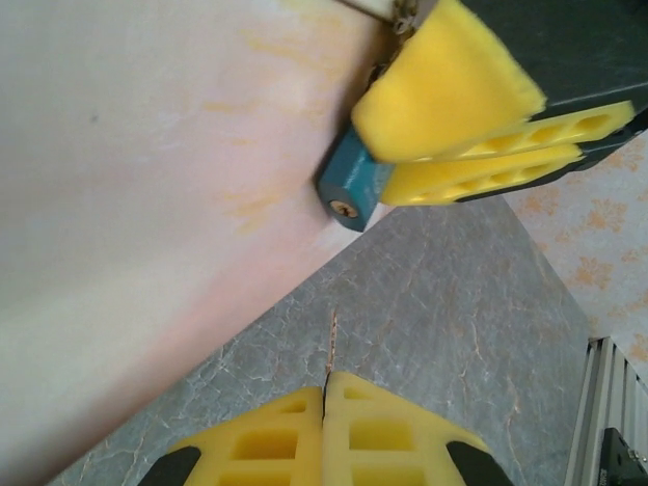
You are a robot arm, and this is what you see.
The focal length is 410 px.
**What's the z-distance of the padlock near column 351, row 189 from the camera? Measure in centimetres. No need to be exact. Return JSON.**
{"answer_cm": 10}

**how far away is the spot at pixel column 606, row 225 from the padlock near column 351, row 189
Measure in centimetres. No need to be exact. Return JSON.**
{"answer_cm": 67}

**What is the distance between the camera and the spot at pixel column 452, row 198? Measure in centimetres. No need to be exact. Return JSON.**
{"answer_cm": 13}

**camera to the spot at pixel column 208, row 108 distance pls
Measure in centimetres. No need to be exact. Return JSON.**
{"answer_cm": 6}

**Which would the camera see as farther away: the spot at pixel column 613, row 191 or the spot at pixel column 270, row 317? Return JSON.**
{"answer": "spot at pixel column 613, row 191"}

